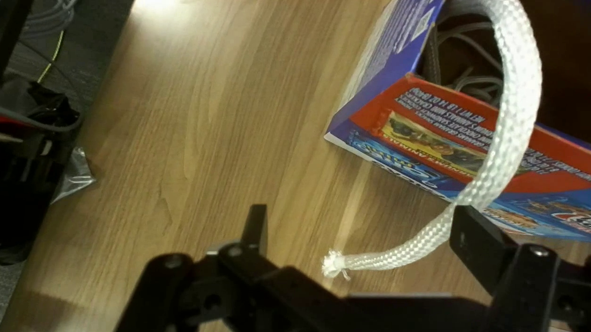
Q1. How far away does pixel 231,167 sit from the point where this was shot, in m?
A1. Roughly 0.365 m.

Q2. How far away does pixel 139,124 sit from the point where this was shot, in m?
A2. Roughly 0.355 m.

Q3. How far away does pixel 78,79 sit from the point where this was shot, in m?
A3. Roughly 1.050 m.

Q4. How far away does pixel 511,76 sit from the point where this was shot, in m?
A4. Roughly 0.144 m.

Q5. How far away does pixel 77,80 sit from the point where this was shot, in m?
A5. Roughly 1.049 m.

Q6. How far away does pixel 151,281 sit from the point where this was shot, in m?
A6. Roughly 0.098 m.

Q7. How far do you reckon pixel 139,124 is from pixel 231,167, in m?
A7. Roughly 0.103 m.

Q8. Not the pixel distance, the real one: how far is pixel 77,80 from pixel 511,76, in m?
A8. Roughly 1.197 m.

